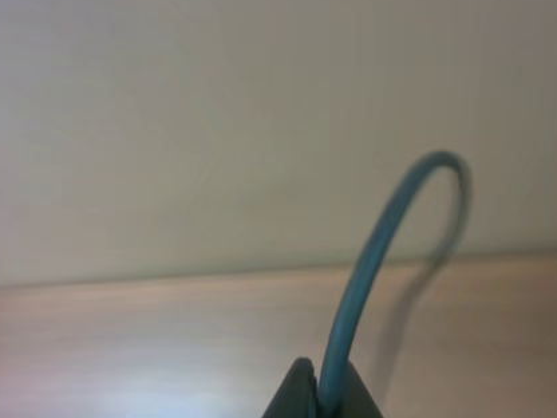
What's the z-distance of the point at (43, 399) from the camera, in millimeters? About 586 millimeters
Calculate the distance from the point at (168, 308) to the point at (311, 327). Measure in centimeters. About 21.8 centimeters
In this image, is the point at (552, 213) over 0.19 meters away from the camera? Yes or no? Yes
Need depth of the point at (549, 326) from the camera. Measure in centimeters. About 39.6 centimeters
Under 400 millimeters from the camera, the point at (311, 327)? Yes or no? No
